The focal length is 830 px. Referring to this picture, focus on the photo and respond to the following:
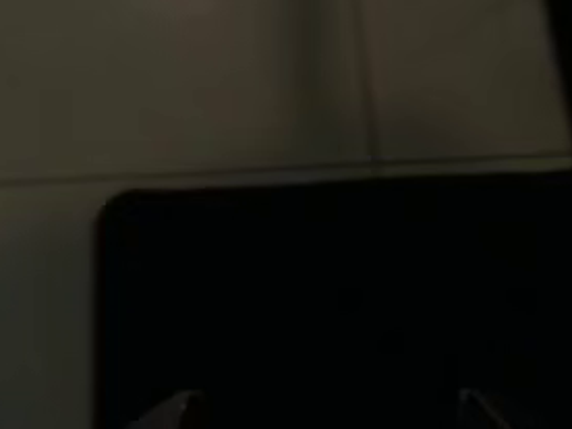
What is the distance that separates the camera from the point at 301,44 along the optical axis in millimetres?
923

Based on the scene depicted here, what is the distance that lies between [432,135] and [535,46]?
158 mm

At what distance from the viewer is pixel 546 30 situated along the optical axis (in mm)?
930

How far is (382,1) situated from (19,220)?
0.445 meters

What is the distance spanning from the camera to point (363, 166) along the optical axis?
0.859m

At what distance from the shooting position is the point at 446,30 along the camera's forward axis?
36.53 inches

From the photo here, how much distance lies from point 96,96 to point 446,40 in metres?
0.368

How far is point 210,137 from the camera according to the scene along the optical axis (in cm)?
87.3

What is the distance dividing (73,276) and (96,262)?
0.084 ft

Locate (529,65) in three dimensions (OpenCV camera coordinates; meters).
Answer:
(0.254, -0.152, 0.909)

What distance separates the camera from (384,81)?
0.900 m

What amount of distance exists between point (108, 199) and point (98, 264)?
6.7 centimetres

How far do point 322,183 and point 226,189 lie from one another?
92 mm

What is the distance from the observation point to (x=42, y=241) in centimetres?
82.7

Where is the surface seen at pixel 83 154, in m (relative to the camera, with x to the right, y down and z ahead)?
(-0.200, -0.058, 0.865)

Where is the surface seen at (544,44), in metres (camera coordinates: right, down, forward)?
(0.271, -0.175, 0.921)

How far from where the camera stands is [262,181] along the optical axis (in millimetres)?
847

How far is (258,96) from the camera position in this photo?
89.4 cm
